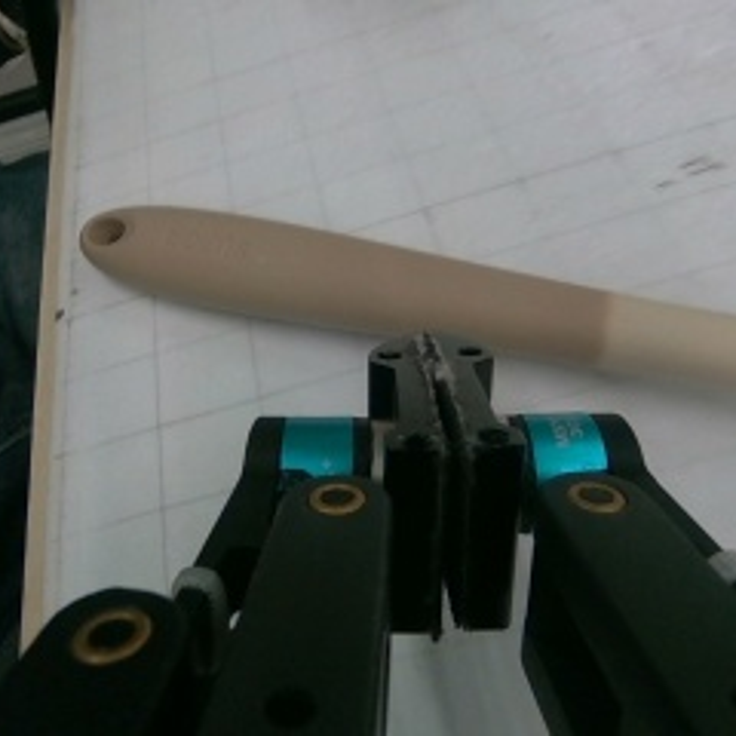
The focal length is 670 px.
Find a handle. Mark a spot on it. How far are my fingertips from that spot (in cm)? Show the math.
Where the fingertips would meet: pixel (409, 405), depth ≈ 11.2 cm
Handle: pixel (222, 262), depth ≈ 15.3 cm
Ahead = object depth − fingertip depth = 15.3 − 11.2 = 4.1 cm
Right of the fingertips ≈ -4.0 cm
Down from the fingertips ≈ -3.0 cm
Distance = √(ahead² + right² + down²) = √(4.1² + (-4.0)² + (-3.0)²) = 6.5 cm
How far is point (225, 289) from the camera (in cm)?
15.3
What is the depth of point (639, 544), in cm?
6.1
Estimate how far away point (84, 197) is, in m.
0.20
